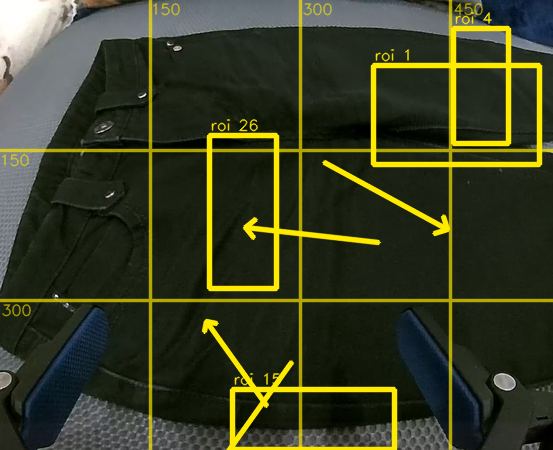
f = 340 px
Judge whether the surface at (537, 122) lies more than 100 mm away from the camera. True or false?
true
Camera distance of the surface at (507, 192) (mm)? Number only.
228
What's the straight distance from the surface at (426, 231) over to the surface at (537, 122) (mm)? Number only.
218
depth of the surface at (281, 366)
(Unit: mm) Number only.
171
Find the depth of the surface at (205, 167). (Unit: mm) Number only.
242
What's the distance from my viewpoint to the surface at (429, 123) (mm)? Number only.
254
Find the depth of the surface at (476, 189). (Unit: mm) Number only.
230
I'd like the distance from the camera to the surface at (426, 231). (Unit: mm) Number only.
213
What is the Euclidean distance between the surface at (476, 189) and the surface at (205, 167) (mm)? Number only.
207
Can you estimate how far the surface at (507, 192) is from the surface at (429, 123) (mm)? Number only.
87
